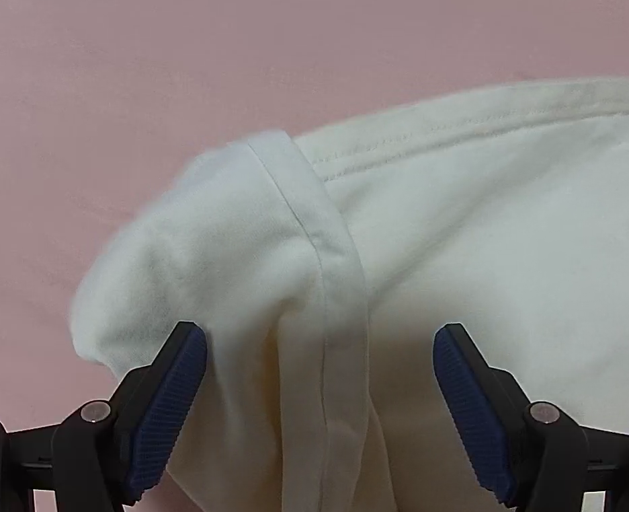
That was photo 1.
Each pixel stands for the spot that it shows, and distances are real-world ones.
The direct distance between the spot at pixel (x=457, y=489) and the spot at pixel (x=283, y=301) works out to 8.3 cm.
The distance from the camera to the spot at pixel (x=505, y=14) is 15.2 cm.
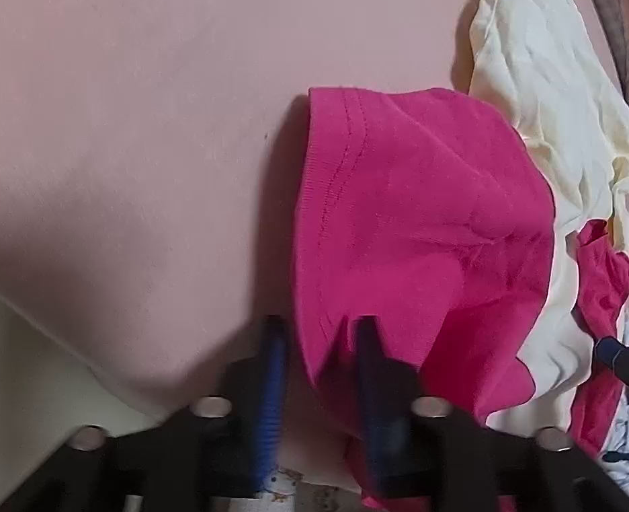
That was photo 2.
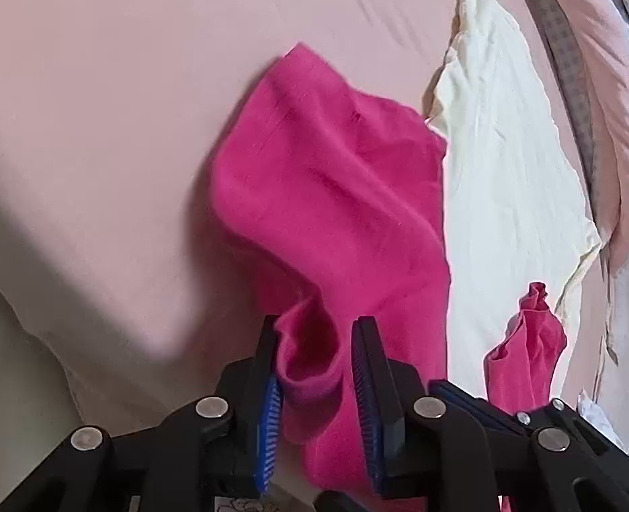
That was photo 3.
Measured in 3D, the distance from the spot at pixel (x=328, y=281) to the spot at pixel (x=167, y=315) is 6.1 cm.
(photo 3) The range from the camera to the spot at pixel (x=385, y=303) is 19.5 cm.
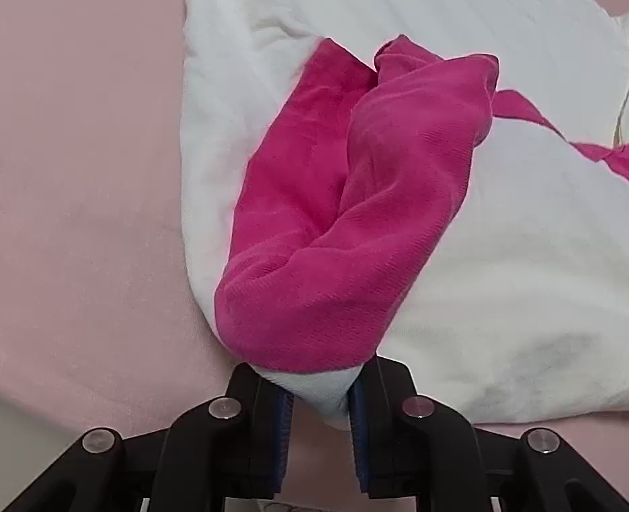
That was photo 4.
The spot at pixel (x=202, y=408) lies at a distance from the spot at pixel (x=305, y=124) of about 11.2 cm.
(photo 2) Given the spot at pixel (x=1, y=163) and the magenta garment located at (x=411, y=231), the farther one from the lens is the magenta garment located at (x=411, y=231).
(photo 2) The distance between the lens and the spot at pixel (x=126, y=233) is 10.3 cm.
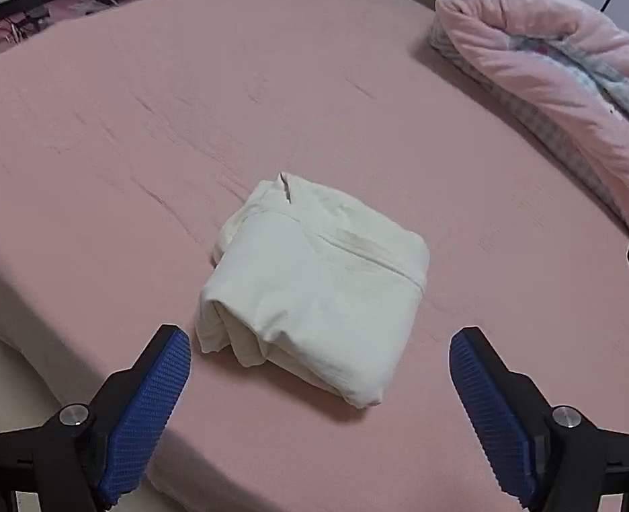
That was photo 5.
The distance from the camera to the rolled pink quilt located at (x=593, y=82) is 70.7 cm.
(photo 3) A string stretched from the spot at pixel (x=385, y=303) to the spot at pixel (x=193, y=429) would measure 13.4 cm.
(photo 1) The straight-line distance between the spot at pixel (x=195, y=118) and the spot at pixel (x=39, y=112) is 7.4 cm.
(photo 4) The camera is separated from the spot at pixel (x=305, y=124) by 15.3 cm.
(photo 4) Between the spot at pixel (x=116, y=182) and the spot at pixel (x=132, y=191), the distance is 0.9 cm.
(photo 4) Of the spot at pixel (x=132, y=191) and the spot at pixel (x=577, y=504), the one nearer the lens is the spot at pixel (x=577, y=504).
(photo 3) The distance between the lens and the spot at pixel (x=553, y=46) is 71.5 cm.
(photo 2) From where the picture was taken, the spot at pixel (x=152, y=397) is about 10.9 cm away.
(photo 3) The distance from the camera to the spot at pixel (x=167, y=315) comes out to 13.5 cm.
